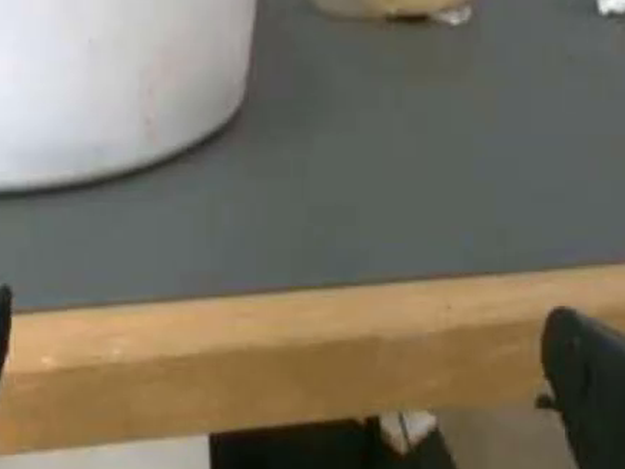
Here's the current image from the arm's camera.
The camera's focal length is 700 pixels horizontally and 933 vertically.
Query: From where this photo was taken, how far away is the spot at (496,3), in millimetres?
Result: Its depth is about 493 mm.
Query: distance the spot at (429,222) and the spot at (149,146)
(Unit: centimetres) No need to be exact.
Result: The distance is about 10 cm.
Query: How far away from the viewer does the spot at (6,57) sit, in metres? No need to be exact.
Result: It's about 0.21 m away.
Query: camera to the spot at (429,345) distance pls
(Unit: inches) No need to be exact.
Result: That's 7 in.
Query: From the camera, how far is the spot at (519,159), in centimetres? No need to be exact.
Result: The camera is 28 cm from the spot at (519,159).
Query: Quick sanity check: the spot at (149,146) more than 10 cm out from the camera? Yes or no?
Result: yes
